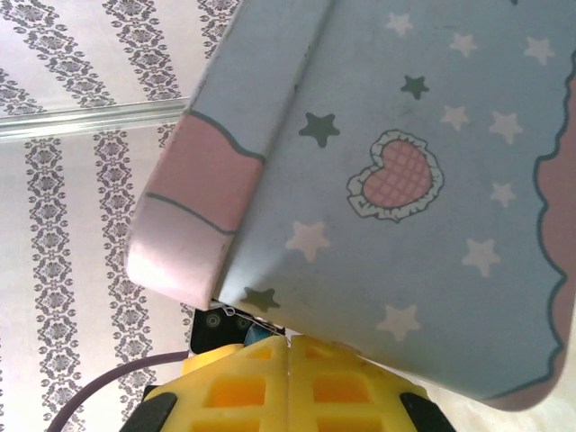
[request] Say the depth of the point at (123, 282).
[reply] ~71.2 centimetres
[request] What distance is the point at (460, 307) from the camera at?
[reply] ~6.7 centimetres
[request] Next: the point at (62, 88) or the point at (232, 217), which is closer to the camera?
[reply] the point at (232, 217)
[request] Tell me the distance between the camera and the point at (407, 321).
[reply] ~6.8 centimetres
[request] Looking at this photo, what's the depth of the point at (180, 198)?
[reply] ~6.2 centimetres
